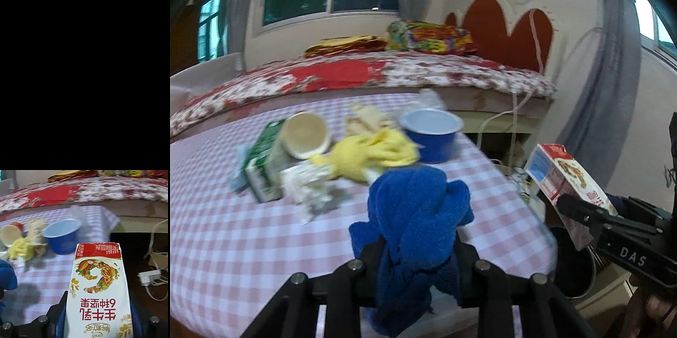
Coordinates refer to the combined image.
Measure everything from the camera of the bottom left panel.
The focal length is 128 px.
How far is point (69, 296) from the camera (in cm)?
9.9
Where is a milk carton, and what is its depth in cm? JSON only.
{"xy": [99, 294], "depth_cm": 10.0}
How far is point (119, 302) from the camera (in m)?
0.094
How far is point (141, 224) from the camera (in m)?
0.638
